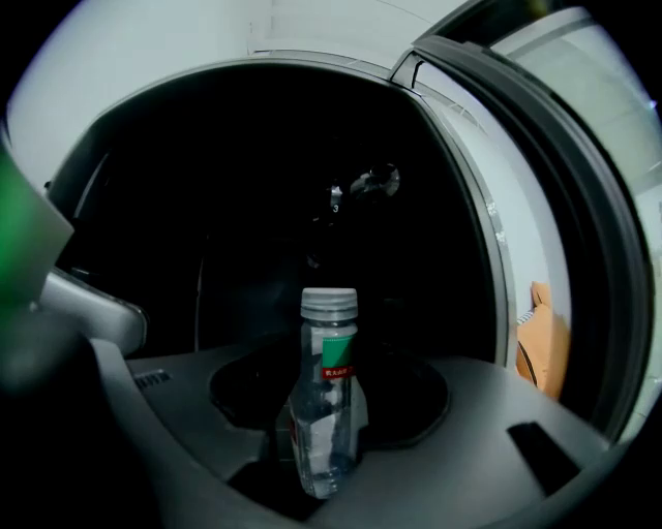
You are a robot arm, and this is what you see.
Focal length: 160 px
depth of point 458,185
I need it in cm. 6.6 cm.
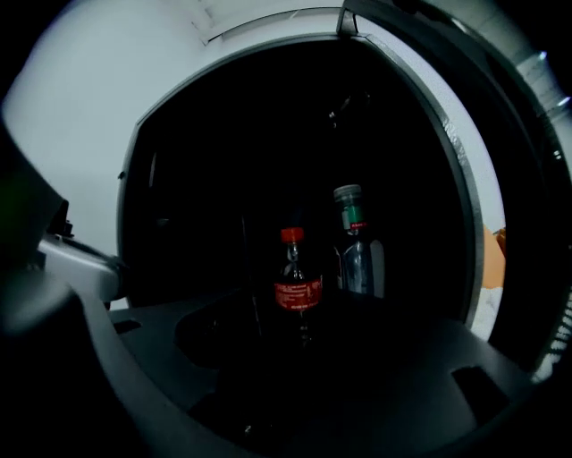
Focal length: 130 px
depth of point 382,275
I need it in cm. 14.3 cm.
